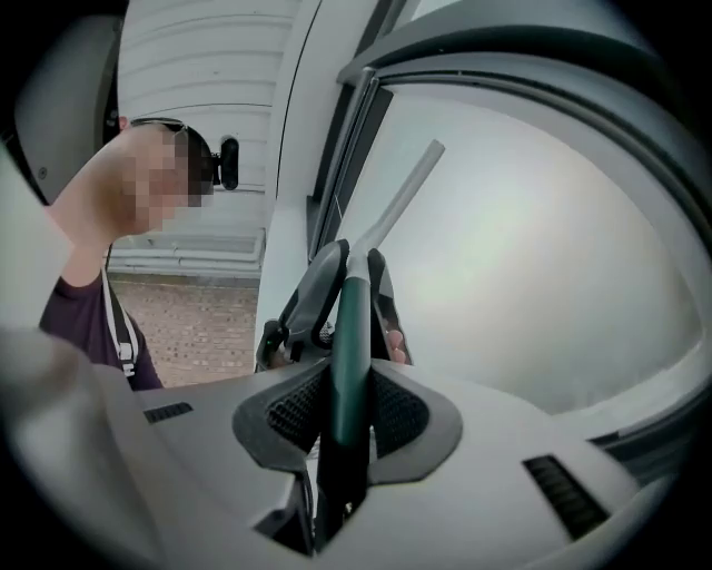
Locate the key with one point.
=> no key in this image
